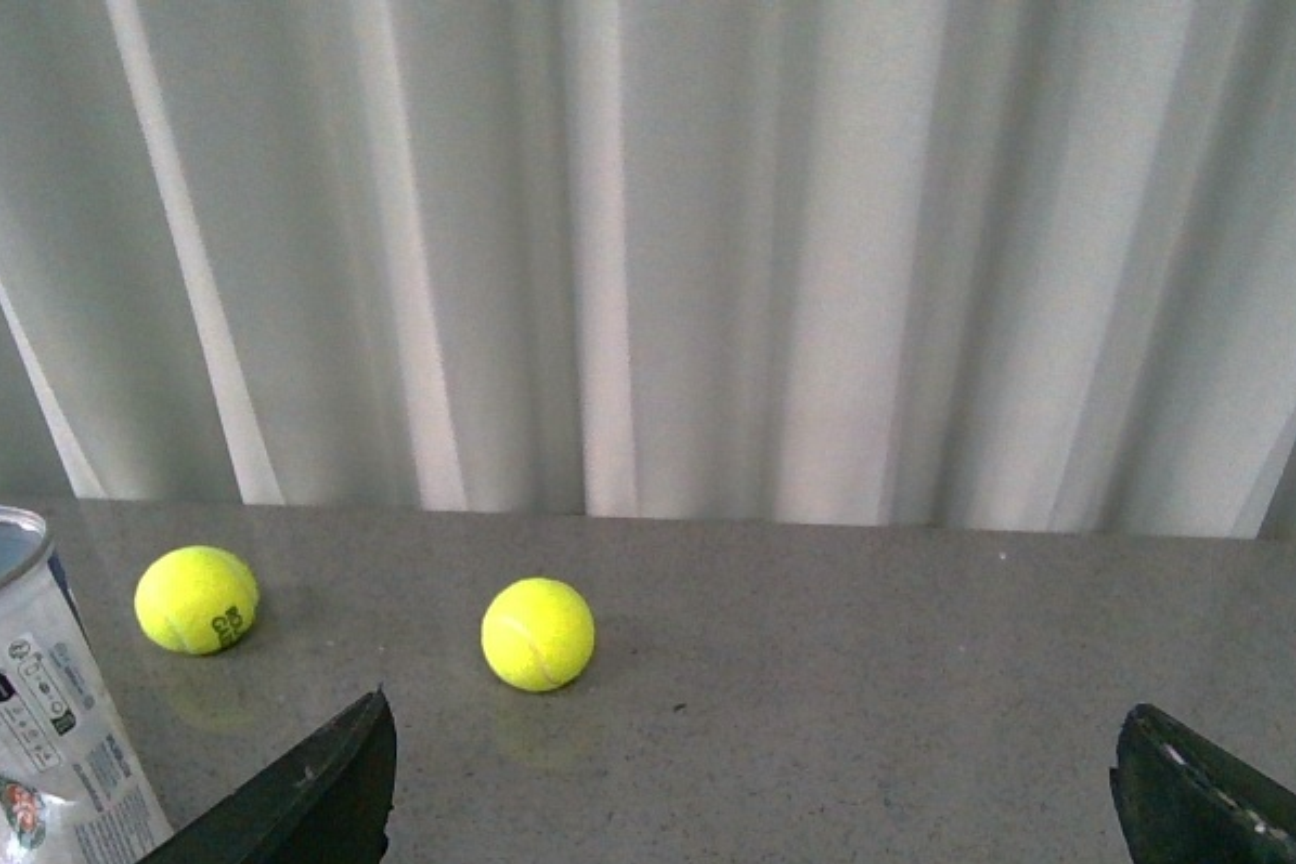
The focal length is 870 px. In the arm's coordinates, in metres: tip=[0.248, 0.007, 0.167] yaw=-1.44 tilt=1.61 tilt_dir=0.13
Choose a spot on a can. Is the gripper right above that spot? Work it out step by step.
Can: pixel (70, 813)
Spot straight below the gripper: below the image
Gap right in the image ≈ -0.213 m
Gap up in the image ≈ 0.130 m
Image right, in the arm's axes = (cos(yaw), sin(yaw)) = (cos(-1.44), sin(-1.44)) = (0.130, -0.991)
Image up, in the arm's axes = (-sin(yaw), cos(yaw)) = (0.991, 0.130)
Move = gap right × image right + gap up × image up = -0.213 × (0.130, -0.991) + 0.130 × (0.991, 0.130) = (0.101, 0.228) m
Goal = tip + move = (0.248, 0.007) + (0.101, 0.228) = (0.349, 0.235) m
Distance to move = √(0.101² + 0.228²) = 0.249 m
Lined up (within 0.02 m)? 0.249 ≥ 0.02, so no
